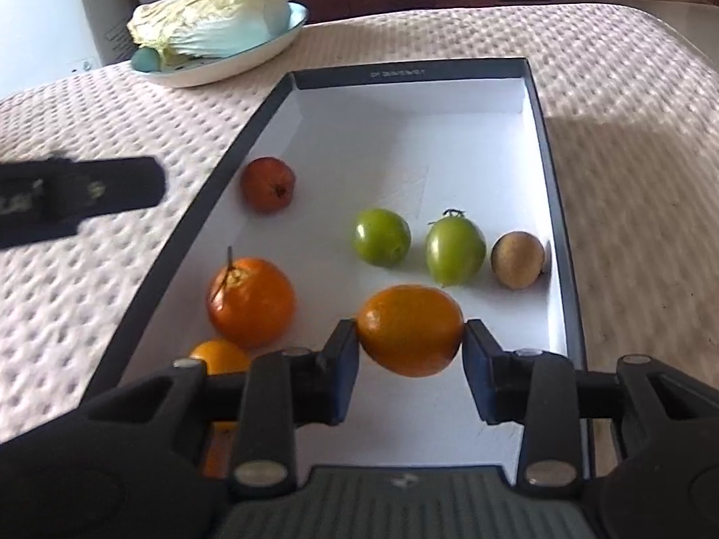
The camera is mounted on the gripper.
Identify whichever of the orange located at (408, 325) and the kiwi located at (519, 256) lies farther from the camera.
A. the orange
B. the kiwi
Answer:
B. the kiwi
What gripper opening do I need for the kiwi located at (519, 256)?
A. 42 millimeters
B. 23 millimeters
Answer:
B. 23 millimeters
distance camera the red fruit located at (267, 181)
A. 264 millimeters
B. 124 millimeters
C. 562 millimeters
Answer:
A. 264 millimeters
